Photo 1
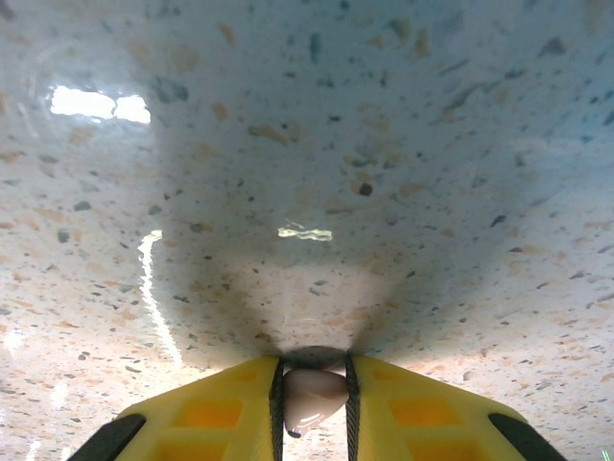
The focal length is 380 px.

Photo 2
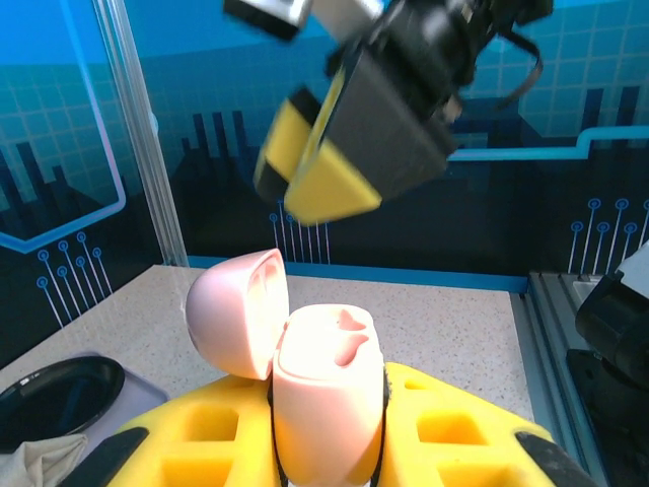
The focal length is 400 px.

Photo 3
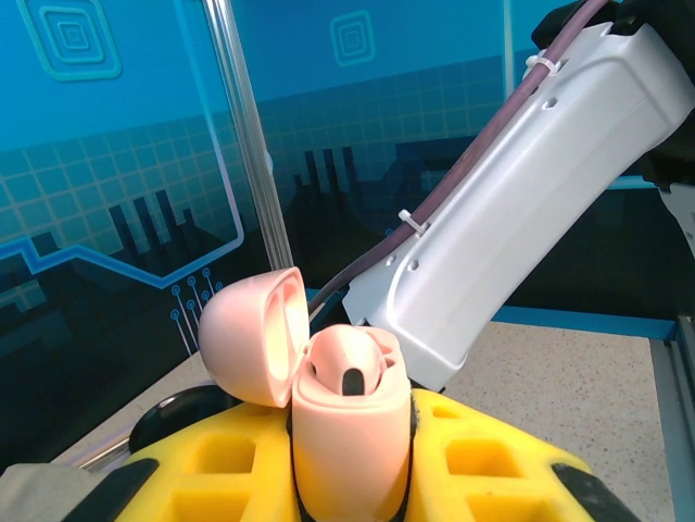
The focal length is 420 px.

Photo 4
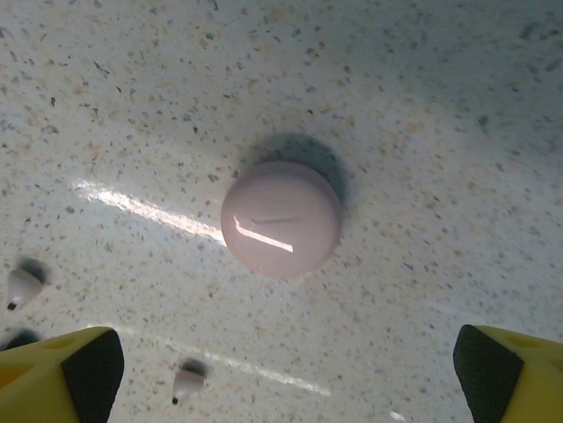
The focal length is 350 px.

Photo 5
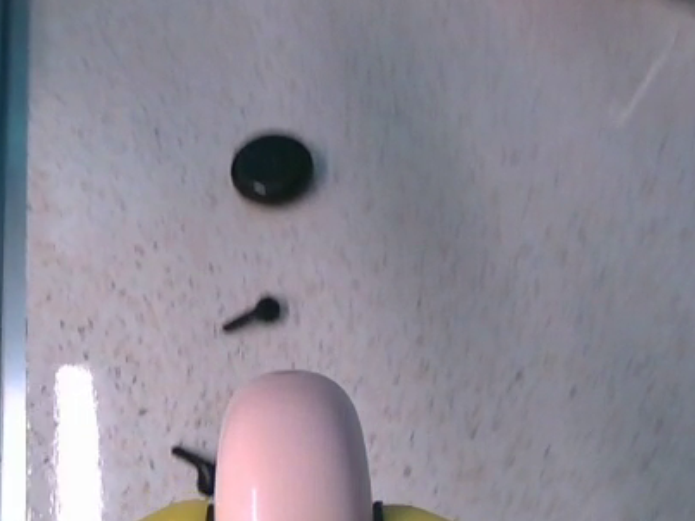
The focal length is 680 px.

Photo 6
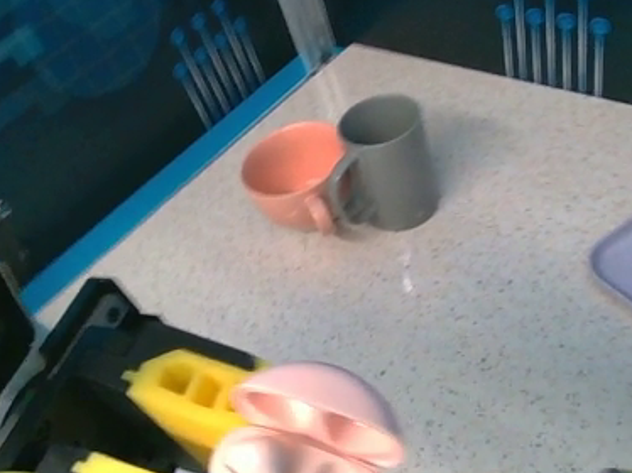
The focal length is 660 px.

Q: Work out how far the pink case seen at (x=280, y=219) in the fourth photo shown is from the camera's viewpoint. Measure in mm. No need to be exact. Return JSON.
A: {"result_mm": 132}
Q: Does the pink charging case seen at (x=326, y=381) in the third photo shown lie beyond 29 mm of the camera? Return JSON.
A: {"result": true}
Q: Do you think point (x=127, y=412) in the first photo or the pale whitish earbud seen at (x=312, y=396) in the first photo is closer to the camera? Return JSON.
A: {"result": "point (x=127, y=412) in the first photo"}
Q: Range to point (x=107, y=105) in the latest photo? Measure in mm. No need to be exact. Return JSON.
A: {"result_mm": 824}
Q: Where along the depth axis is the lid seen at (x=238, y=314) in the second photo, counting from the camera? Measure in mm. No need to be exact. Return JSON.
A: {"result_mm": 68}
